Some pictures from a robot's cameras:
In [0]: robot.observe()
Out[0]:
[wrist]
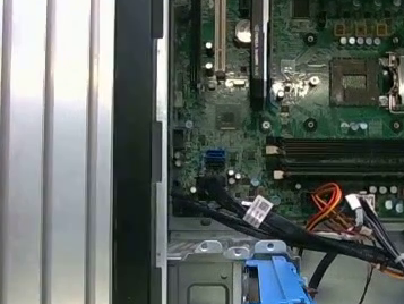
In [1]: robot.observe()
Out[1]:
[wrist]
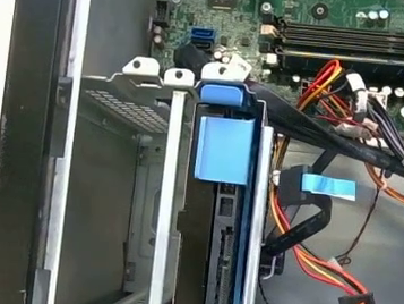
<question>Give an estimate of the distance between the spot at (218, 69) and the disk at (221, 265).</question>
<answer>8.0 centimeters</answer>
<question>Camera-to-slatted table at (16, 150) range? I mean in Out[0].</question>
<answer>42.7 centimeters</answer>
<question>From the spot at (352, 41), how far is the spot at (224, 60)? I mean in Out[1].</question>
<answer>9.1 centimeters</answer>
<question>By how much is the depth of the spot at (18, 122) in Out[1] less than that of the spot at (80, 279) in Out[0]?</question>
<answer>22.6 centimeters</answer>
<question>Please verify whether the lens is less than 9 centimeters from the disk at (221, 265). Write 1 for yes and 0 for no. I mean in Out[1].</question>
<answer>0</answer>
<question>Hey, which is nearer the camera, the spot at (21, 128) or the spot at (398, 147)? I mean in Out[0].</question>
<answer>The spot at (398, 147)</answer>
